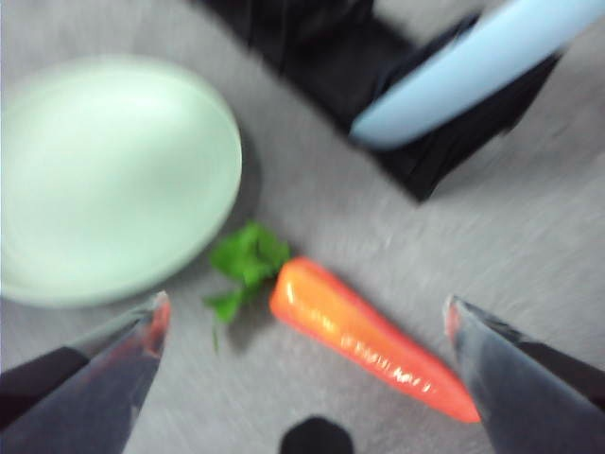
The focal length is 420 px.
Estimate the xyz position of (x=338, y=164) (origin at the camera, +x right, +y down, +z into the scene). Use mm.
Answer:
(22, -48, 330)

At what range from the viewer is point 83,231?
0.973 ft

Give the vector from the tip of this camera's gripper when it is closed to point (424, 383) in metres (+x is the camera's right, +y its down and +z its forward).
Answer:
(0.064, 0.062, 0.104)

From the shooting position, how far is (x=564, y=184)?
325 mm

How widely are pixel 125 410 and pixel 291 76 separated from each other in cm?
30.2

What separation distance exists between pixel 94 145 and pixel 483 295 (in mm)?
306

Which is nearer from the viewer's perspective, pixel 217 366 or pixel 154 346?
pixel 154 346

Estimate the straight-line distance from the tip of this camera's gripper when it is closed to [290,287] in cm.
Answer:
11.2

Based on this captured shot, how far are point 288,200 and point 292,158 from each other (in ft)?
0.124

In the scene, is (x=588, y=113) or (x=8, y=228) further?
(x=588, y=113)

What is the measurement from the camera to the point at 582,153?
1.111 ft

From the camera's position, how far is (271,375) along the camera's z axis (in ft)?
0.848

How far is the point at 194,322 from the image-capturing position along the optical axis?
27.2cm

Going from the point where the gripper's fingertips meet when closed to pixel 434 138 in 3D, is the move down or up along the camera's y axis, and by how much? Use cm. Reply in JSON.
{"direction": "up", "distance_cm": 8.0}

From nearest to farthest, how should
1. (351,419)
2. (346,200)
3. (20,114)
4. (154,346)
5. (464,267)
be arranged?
(154,346) < (351,419) < (464,267) < (346,200) < (20,114)

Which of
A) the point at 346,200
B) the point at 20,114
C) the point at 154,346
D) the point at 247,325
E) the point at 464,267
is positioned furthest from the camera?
the point at 20,114

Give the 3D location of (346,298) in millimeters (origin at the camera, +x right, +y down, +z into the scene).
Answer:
(21, 42, 248)

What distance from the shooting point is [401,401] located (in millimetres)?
253

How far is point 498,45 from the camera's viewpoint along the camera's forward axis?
0.601 ft

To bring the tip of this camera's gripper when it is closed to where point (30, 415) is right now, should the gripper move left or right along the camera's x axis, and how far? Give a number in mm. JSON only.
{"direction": "left", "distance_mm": 48}

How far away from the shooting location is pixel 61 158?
324 millimetres

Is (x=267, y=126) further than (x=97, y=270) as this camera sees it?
Yes

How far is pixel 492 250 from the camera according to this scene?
0.981 ft

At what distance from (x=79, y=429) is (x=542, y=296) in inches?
11.06

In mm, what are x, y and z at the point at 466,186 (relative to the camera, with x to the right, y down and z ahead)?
(118, -29, 323)

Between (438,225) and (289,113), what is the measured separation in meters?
0.151

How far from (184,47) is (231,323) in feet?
0.841
